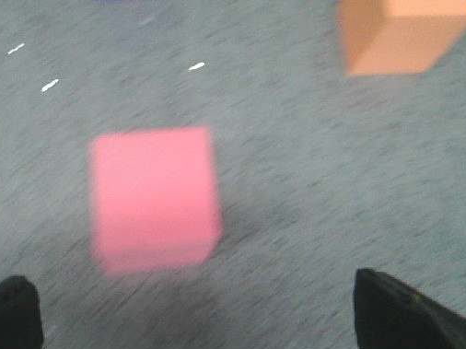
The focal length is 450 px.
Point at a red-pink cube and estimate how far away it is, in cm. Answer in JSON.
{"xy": [157, 218], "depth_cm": 22.4}
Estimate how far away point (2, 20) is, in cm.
32.6
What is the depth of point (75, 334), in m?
0.261
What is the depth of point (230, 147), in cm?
30.7
